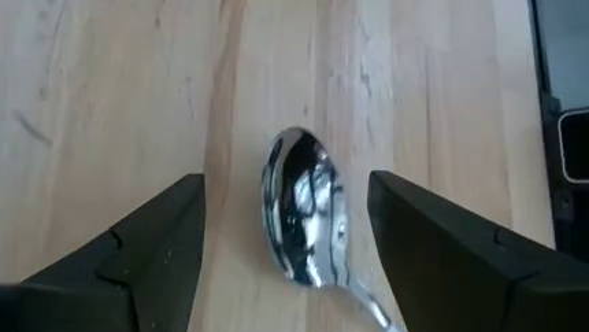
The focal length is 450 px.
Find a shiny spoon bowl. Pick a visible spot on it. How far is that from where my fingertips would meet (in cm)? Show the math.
Where the fingertips would meet: pixel (284, 186), depth ≈ 11.0 cm
Shiny spoon bowl: pixel (302, 206), depth ≈ 14.6 cm
Ahead = object depth − fingertip depth = 14.6 − 11.0 = 3.6 cm
Right of the fingertips ≈ 0.9 cm
Down from the fingertips ≈ 1.3 cm
Straight-line distance = √(ahead² + right² + down²) = √(3.6² + 0.9² + 1.3²) = 3.9 cm
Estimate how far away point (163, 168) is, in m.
0.15
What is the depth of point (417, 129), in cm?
21.8
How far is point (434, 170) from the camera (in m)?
0.22
